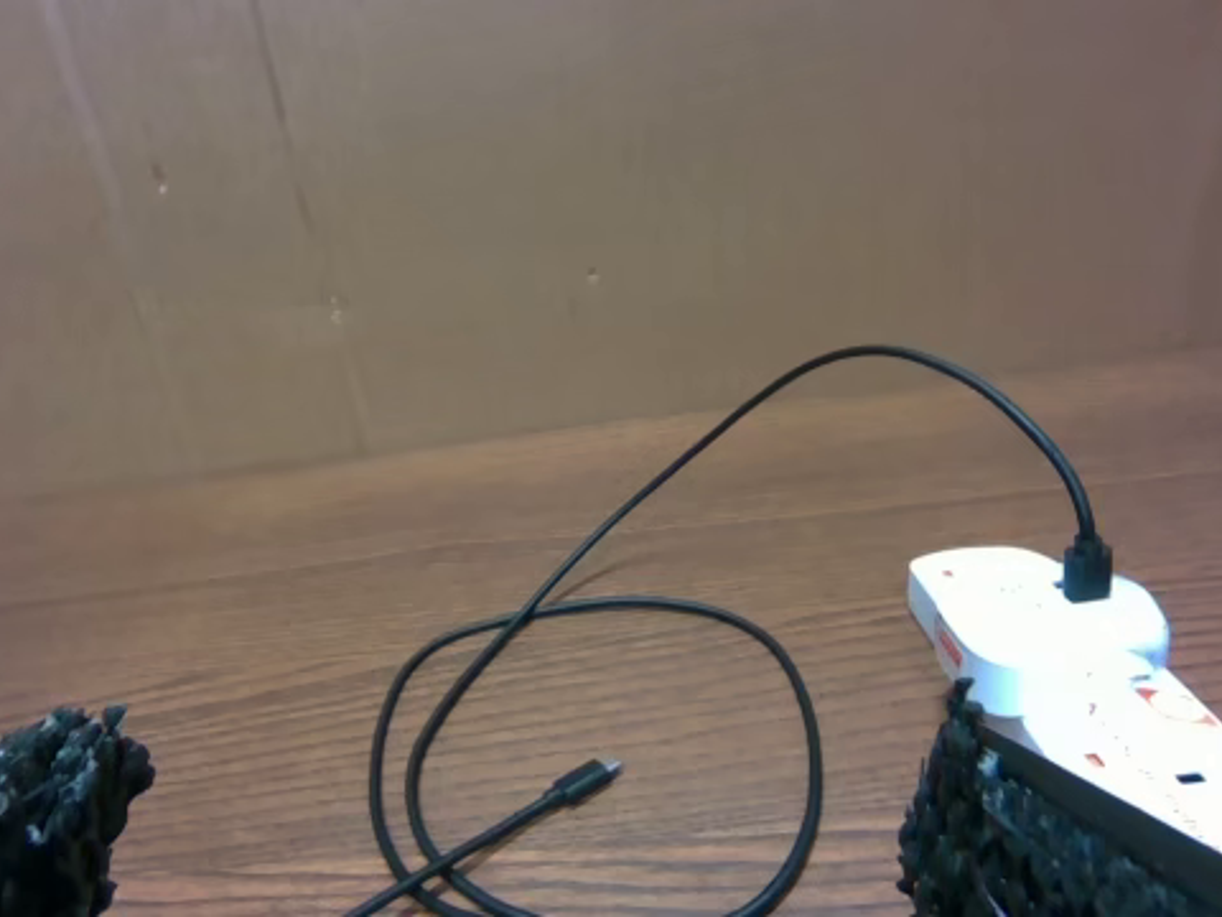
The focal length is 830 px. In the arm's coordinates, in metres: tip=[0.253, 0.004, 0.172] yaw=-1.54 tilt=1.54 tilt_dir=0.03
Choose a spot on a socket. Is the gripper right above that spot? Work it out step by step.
Socket: pixel (1067, 668)
Going straight down, the gripper lands: below the image
Gap right in the image ≈ 0.162 m
Gap up in the image ≈ 0.146 m
Image right, in the arm's axes = (cos(yaw), sin(yaw)) = (cos(-1.54), sin(-1.54)) = (0.031, -1.000)
Image up, in the arm's axes = (-sin(yaw), cos(yaw)) = (1.000, 0.031)
Move = gap right × image right + gap up × image up = 0.162 × (0.031, -1.000) + 0.146 × (1.000, 0.031) = (0.151, -0.157) m
New position = tip + move = (0.253, 0.004) + (0.151, -0.157) = (0.404, -0.153) m
Distance to move = √(0.151² + (-0.157)²) = 0.218 m
Lined up (within 0.02 m)? 0.218 ≥ 0.02, so no
